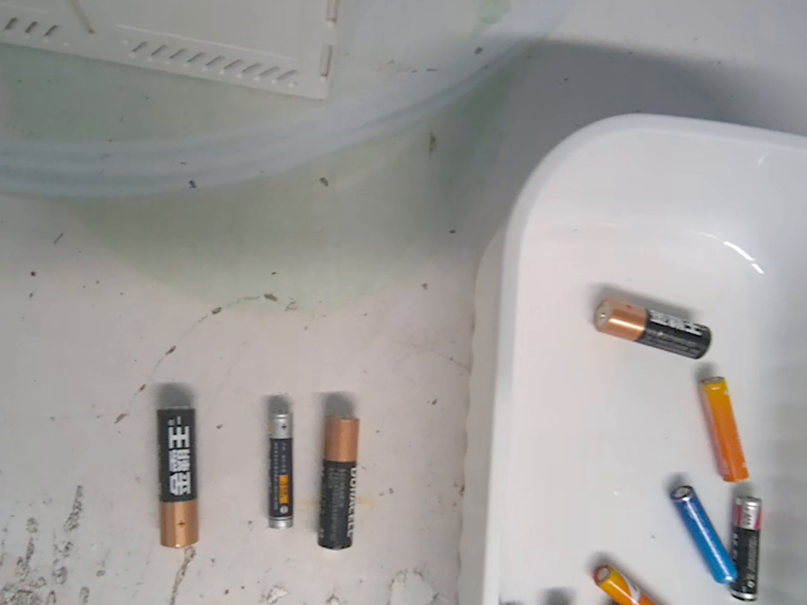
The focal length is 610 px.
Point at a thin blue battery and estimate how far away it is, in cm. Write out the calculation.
Location: (686, 500)
Endpoints: (679, 487), (730, 583)
Apparent size = √((730 − 679)² + (583 − 487)²) = 109 px
Actual size ≈ 4.7 cm
Distance = focal length × actual size / apparent size = 610 × 4.7 / 109 = 26.3 cm
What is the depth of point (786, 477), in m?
0.271
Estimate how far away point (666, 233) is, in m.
0.264
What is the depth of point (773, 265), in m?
0.272
